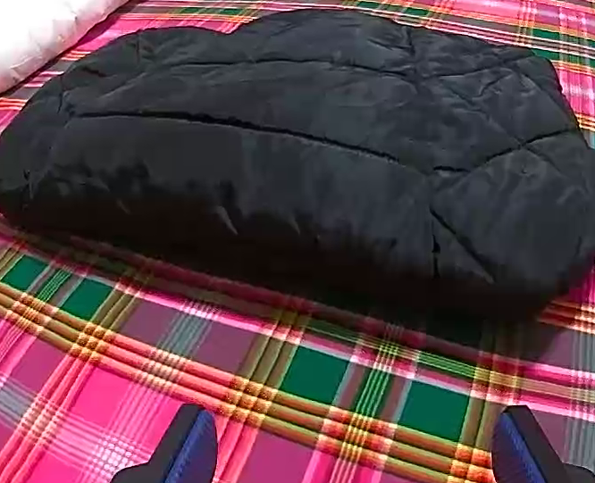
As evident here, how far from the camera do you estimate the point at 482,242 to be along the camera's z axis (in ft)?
1.022

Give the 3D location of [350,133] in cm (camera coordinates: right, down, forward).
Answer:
(3.3, -6.9, 34.7)

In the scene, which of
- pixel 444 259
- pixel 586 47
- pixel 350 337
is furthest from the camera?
pixel 586 47

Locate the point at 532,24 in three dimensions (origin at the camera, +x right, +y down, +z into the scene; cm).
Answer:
(33.9, -32.8, 71.4)

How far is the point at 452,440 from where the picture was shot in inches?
11.72

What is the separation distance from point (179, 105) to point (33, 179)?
141mm

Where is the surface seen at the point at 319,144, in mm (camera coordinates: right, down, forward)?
(13, -62, 346)

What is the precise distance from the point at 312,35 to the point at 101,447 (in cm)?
34.3

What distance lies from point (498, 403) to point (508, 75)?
252 mm

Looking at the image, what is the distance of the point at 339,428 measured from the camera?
31.3cm

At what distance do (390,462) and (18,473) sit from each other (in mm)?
239

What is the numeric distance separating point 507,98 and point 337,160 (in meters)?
0.143

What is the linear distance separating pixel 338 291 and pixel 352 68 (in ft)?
0.532

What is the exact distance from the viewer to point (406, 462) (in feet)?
0.957

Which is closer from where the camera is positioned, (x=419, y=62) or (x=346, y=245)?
(x=346, y=245)

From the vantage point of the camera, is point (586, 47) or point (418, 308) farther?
point (586, 47)

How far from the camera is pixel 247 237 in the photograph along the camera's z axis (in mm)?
352

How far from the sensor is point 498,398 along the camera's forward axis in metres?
0.313

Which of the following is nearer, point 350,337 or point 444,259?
point 444,259

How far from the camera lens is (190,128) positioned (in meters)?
0.371

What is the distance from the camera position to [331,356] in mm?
350

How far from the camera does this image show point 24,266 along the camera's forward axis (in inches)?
17.20

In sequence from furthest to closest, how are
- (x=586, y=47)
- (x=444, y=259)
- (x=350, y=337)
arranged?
1. (x=586, y=47)
2. (x=350, y=337)
3. (x=444, y=259)
